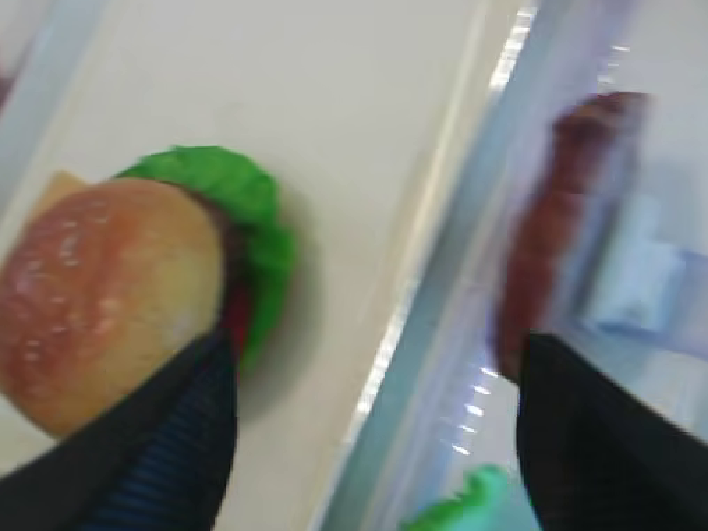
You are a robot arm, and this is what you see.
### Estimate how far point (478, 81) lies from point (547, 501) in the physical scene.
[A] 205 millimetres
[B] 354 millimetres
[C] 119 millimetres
[A]

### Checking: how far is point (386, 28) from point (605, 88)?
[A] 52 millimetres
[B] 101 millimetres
[B]

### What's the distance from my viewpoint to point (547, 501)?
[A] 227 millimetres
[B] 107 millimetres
[B]

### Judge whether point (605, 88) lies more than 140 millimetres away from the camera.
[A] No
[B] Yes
[B]

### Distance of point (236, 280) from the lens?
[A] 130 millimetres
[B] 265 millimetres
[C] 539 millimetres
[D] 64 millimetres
[B]

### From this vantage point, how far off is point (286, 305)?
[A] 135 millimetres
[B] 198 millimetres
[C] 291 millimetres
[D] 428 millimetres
[C]

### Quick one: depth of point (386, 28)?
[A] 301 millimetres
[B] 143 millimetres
[A]

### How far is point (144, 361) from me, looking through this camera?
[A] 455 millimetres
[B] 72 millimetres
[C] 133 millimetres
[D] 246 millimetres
[D]

